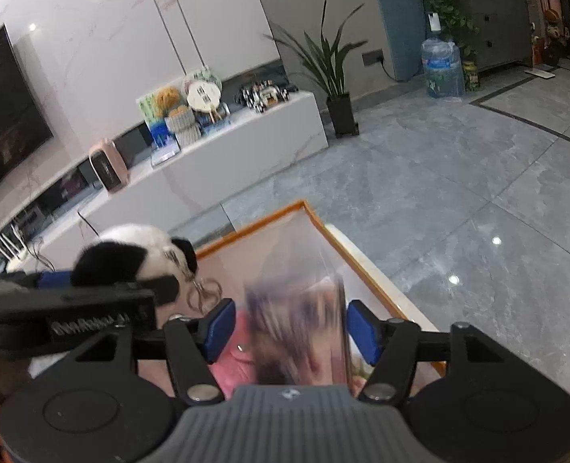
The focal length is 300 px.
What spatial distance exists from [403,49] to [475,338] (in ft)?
7.044

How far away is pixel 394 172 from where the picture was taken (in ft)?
3.818

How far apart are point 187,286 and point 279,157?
1295mm

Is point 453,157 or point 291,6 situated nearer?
point 453,157

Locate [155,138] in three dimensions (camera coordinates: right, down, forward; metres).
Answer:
(-0.648, -0.463, 1.359)

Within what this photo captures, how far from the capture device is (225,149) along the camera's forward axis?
129.4cm

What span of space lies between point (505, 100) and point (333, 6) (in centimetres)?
121.7

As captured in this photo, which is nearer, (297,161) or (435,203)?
(435,203)

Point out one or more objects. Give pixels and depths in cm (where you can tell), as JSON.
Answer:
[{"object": "orange-rimmed box", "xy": [338, 244]}, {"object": "illustrated card box", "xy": [298, 325], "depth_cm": 12.0}]

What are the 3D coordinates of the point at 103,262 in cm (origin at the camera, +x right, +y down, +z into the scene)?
(-10.2, 1.7, 14.8)

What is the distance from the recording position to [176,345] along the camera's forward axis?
0.252 ft

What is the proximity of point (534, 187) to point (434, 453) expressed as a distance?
3.982 ft

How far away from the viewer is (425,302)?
0.703 metres

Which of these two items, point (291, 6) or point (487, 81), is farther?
point (487, 81)

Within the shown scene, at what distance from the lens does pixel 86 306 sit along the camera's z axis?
0.095m

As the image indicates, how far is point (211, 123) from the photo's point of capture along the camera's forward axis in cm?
132.5

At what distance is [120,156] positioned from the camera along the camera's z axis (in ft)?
4.474

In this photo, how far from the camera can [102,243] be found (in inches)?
6.02
